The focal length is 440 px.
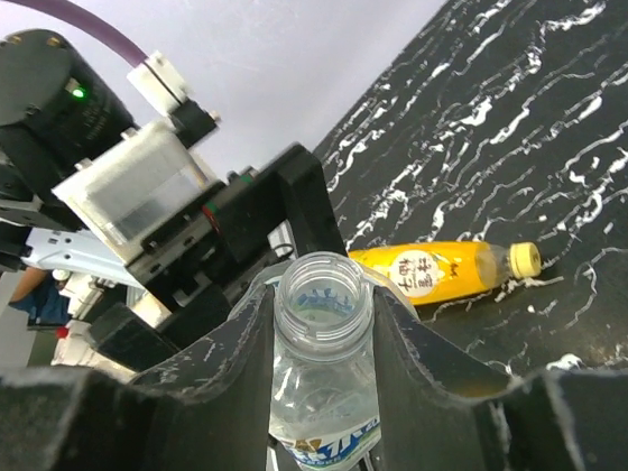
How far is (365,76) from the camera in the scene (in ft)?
2.425

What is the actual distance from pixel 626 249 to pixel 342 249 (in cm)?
25.8

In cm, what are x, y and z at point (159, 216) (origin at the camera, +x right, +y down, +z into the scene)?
(-6.7, -0.8, 19.3)

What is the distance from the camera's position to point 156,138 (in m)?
0.160

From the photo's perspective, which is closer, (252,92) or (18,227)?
(18,227)

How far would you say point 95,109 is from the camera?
215mm

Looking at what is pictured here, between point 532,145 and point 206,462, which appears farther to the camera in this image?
point 532,145

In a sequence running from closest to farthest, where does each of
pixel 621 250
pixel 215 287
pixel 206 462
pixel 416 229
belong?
pixel 206 462 → pixel 215 287 → pixel 621 250 → pixel 416 229

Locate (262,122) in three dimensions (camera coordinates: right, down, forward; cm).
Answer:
(-8.9, -19.9, 78.2)

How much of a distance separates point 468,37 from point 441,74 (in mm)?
60

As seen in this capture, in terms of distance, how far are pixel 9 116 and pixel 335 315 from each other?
0.167 m

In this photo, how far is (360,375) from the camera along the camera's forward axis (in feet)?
0.461

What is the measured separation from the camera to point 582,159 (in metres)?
0.407

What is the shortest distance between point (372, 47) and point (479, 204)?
1.254 feet

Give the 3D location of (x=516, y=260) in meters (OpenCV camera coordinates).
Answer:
(0.178, 0.022, 0.378)

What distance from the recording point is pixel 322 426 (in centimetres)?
14.6

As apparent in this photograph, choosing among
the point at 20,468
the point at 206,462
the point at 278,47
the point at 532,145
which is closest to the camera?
the point at 20,468

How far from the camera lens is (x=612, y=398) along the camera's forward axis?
0.032 metres

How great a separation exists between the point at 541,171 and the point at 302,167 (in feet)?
1.052

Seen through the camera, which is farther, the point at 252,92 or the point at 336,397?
the point at 252,92

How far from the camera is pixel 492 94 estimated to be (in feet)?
1.716

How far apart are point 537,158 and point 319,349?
0.402 metres

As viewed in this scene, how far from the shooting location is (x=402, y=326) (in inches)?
4.04
